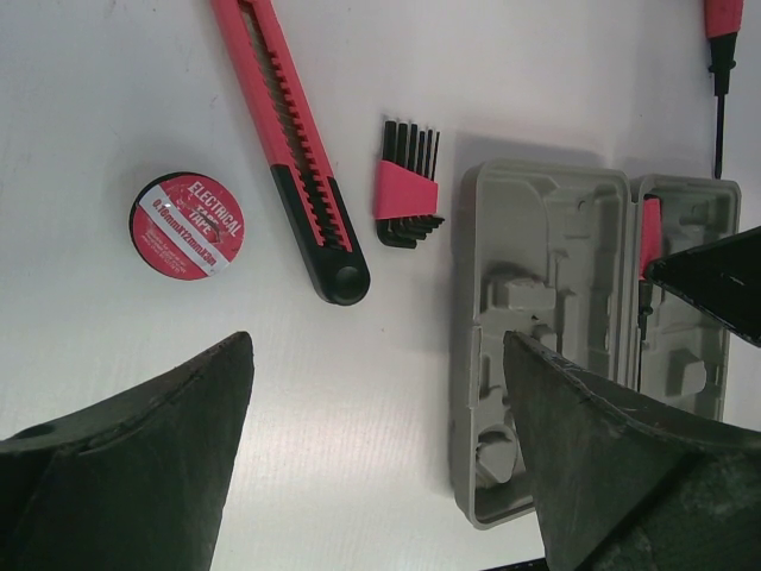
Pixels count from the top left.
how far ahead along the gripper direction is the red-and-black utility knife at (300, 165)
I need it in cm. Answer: 8.8 centimeters
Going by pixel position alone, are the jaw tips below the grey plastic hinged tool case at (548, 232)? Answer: yes
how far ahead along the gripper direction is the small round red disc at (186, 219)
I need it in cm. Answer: 5.6 centimeters
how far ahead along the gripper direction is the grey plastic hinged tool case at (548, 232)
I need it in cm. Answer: 12.0 centimeters
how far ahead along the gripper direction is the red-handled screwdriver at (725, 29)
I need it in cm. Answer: 27.3 centimeters
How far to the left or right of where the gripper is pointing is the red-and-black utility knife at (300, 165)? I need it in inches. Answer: 1.3 inches to the left
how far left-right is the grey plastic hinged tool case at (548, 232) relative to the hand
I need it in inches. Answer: 4.0 inches to the right
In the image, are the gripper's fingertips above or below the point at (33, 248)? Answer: below
